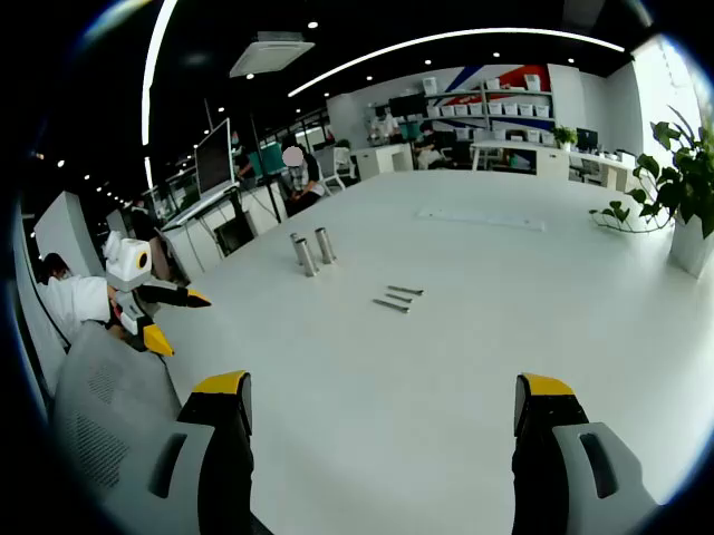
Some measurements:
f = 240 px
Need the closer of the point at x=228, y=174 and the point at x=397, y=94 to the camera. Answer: The point at x=228, y=174 sits closer.
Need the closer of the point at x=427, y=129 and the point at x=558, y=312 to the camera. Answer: The point at x=558, y=312 sits closer.
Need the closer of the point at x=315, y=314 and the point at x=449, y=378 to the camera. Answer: The point at x=449, y=378 sits closer.
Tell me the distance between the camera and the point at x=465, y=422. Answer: Around 15.2cm.
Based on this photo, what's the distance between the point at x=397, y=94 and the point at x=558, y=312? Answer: Just about 581.7cm.
